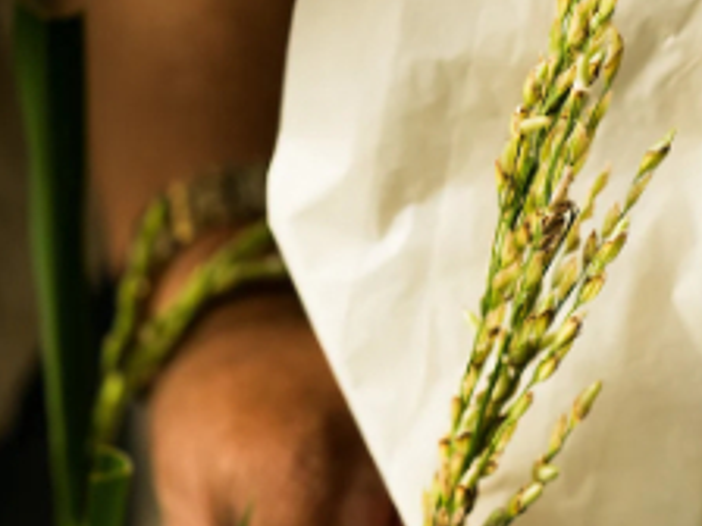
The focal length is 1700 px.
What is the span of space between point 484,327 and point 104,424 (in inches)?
6.3

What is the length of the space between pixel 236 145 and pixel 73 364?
7.6 inches

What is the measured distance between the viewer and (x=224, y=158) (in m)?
0.64

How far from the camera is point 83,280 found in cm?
46

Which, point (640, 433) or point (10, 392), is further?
point (10, 392)

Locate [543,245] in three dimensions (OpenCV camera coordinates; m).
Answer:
(0.04, 0.00, 0.32)

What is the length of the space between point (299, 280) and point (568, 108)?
3.8 inches

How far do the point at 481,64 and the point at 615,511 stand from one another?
0.11m

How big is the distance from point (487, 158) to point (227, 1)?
30 cm

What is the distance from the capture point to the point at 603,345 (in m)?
0.38

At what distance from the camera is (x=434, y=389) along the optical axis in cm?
38

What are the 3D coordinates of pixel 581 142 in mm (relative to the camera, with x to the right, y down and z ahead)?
(44, -23, 320)

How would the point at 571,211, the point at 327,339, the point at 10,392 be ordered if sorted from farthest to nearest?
1. the point at 10,392
2. the point at 327,339
3. the point at 571,211

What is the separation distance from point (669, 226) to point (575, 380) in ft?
0.13

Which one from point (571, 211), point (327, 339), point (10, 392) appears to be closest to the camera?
point (571, 211)

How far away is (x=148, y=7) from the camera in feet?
2.23

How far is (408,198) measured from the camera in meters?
0.39

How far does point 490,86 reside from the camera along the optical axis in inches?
15.0

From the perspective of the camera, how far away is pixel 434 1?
0.38 metres

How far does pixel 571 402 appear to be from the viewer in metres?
0.39

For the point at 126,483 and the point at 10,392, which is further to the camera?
the point at 10,392

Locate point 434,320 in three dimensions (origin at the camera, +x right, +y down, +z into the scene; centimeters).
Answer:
(2, 1, 38)
